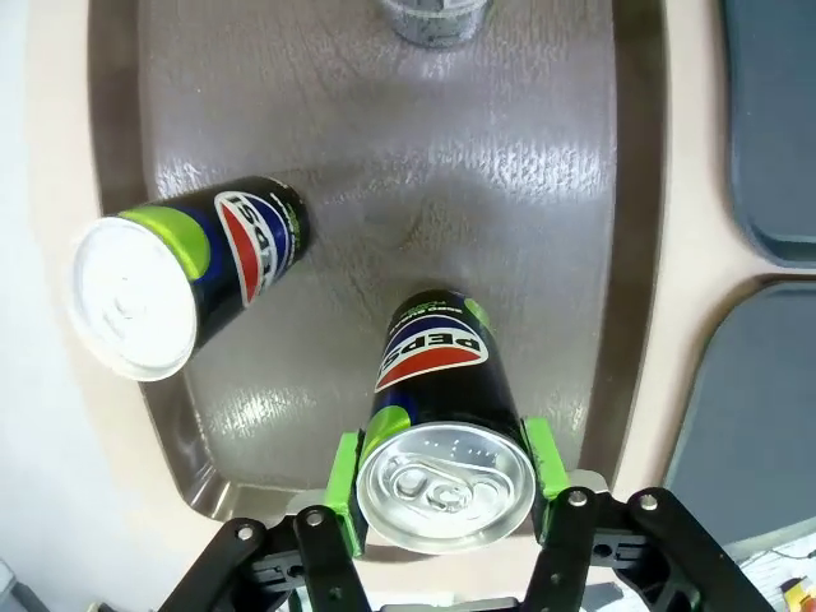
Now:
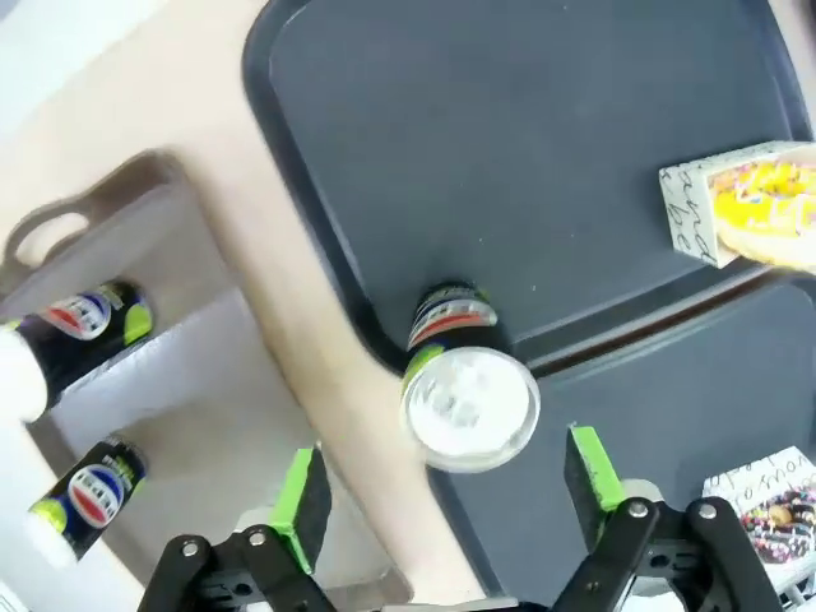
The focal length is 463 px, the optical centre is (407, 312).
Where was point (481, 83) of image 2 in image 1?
out of view
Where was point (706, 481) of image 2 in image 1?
out of view
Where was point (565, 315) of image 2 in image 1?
out of view
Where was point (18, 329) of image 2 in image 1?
out of view
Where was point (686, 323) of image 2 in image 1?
out of view
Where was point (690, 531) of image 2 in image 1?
on the gripper
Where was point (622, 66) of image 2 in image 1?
out of view
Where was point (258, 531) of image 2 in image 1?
on the gripper
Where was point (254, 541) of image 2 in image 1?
on the gripper
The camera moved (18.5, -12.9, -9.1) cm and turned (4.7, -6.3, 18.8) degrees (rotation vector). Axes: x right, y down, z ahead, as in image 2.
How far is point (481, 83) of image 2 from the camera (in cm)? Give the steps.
Same point in image 1: out of view, so can't triangulate
Estimated depth ≈ 23.4 cm
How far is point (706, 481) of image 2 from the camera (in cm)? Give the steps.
Same point in image 1: out of view, so can't triangulate
Estimated depth ≈ 31.0 cm
